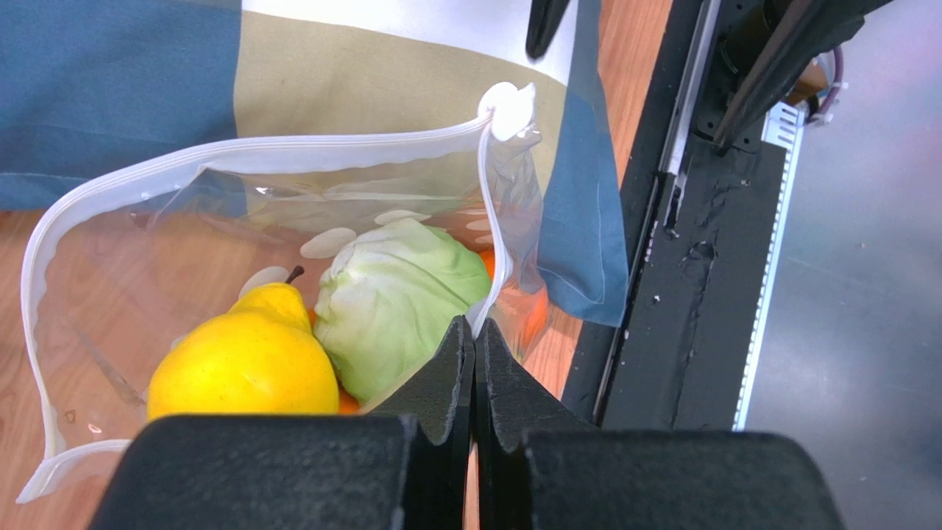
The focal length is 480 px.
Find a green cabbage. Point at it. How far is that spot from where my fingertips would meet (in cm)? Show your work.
Where the fingertips would meet: pixel (475, 330), depth ≈ 14.9 cm
Green cabbage: pixel (403, 280), depth ≈ 20.9 cm
Forward = object depth - fingertip depth = 20.9 - 14.9 = 6.0 cm
Right of the fingertips ≈ -3.2 cm
Down from the fingertips ≈ -1.4 cm
Straight-line distance = sqrt(forward^2 + right^2 + down^2) = sqrt(6.0^2 + (-3.2)^2 + (-1.4)^2) = 6.9 cm
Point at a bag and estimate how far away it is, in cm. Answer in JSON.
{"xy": [174, 232], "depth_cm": 36.3}
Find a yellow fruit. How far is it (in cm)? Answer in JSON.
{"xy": [246, 366], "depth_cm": 17.5}
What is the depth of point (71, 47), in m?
0.241
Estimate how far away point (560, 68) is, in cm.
30.3
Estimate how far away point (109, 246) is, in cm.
35.4
